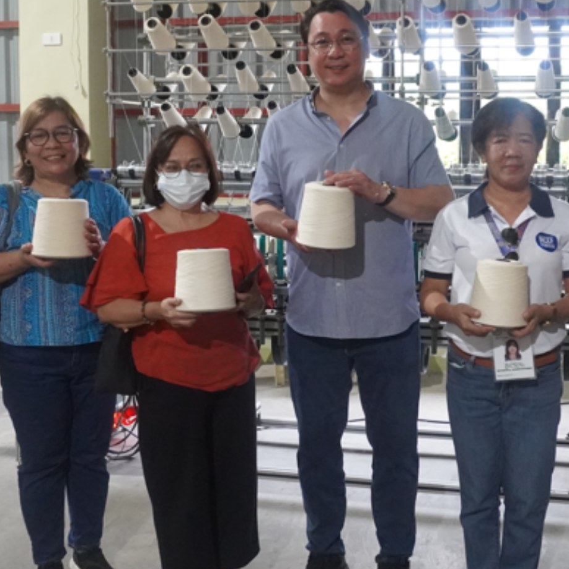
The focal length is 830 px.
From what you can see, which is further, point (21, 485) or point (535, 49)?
point (535, 49)

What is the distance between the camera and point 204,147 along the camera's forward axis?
1995 millimetres

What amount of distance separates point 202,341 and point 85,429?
537 mm

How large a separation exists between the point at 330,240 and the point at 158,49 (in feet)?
8.29

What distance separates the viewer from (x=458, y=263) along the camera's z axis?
1.92 m

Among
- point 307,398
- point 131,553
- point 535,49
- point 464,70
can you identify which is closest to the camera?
point 307,398

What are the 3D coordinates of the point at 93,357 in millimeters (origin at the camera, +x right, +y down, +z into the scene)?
(-504, 193, 2251)

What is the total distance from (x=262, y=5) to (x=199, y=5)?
34 centimetres

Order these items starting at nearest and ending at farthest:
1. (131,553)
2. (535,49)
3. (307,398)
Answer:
(307,398)
(131,553)
(535,49)

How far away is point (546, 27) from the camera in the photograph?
4201 mm

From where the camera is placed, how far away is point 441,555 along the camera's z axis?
269 cm

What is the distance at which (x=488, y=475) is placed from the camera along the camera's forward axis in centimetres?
196

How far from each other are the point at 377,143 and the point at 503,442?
0.80 m

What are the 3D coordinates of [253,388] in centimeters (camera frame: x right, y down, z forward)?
(-8, 27, 216)

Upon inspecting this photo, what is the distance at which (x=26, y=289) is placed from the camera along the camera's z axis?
2192 mm

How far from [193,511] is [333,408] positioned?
0.44m

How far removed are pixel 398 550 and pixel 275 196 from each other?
103 cm

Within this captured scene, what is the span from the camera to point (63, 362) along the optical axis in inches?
87.4

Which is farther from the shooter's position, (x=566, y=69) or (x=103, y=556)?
(x=566, y=69)

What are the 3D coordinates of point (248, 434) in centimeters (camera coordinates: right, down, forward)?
(-9, 38, 213)

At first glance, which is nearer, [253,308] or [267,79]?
[253,308]

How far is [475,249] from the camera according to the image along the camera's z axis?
1.88 m

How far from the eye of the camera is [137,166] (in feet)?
12.8
